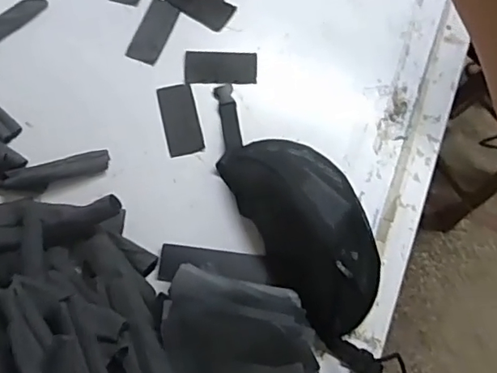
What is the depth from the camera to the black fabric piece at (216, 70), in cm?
86.4
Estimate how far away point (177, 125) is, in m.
0.834
